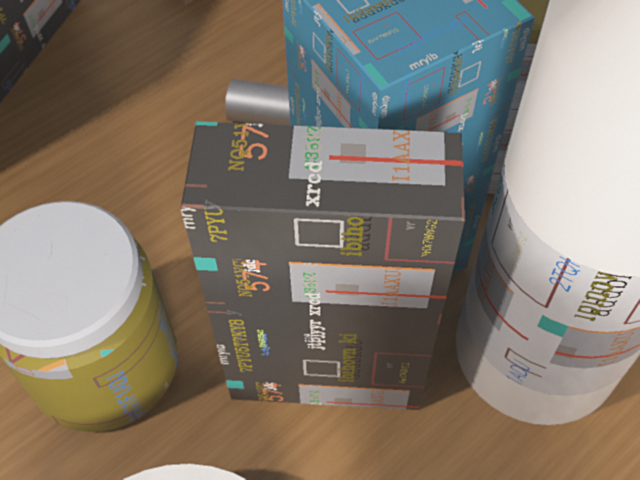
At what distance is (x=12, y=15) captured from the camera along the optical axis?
54.2 centimetres

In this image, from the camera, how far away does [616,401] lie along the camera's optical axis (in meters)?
0.448

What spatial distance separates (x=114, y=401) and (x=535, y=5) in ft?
0.912

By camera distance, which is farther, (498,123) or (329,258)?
(498,123)

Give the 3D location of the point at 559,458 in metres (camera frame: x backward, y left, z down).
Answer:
(-0.432, -0.121, 0.110)

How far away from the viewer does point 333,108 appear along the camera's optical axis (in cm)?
35.9

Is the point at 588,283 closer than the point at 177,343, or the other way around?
the point at 588,283

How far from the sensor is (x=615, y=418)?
1.453ft

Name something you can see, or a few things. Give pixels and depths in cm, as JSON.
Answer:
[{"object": "box", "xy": [324, 257], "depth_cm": 32.0}]

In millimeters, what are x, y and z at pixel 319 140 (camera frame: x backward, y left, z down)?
(-311, 0, -36)

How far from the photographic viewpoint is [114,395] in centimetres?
40.6

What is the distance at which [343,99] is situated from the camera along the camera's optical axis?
34.4 cm

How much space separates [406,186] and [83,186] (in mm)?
285

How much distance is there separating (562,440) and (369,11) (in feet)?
0.794

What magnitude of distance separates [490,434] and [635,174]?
212 millimetres

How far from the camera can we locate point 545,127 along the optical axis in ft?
0.929

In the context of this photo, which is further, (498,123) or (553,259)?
(498,123)

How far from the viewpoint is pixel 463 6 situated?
0.330 metres
